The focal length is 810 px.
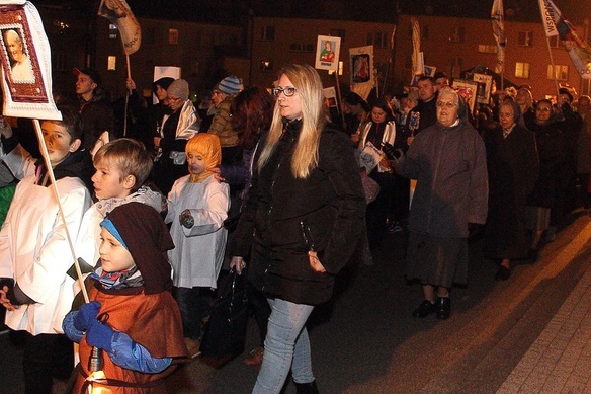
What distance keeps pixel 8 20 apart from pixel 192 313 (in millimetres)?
3481

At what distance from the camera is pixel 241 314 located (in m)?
5.77

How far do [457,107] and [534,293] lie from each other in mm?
2464

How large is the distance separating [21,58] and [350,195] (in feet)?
6.03

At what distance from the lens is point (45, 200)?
4.51m

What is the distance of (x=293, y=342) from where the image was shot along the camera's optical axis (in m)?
4.71

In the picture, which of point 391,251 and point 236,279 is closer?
point 236,279

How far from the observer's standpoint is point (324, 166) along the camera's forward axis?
14.9ft

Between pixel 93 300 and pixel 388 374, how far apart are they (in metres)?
2.98

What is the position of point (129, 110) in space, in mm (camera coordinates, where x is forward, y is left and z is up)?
(13251, 2702, 1397)

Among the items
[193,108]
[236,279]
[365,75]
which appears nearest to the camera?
[236,279]

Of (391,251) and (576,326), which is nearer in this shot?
(576,326)

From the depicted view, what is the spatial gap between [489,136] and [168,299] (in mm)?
6887

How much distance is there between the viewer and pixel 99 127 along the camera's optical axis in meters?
9.07

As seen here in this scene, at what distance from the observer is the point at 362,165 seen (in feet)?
28.6

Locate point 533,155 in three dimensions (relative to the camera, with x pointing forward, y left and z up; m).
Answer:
(9.61, -2.83, 0.49)

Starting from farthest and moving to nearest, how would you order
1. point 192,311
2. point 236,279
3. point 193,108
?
1. point 193,108
2. point 192,311
3. point 236,279

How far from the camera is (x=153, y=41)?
240ft

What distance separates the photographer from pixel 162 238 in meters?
3.78

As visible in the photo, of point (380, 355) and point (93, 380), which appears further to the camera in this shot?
point (380, 355)

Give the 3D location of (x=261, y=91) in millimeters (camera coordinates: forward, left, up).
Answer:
(6921, 288, 896)

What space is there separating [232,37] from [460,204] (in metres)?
71.9

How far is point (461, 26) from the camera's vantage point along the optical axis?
7517 centimetres
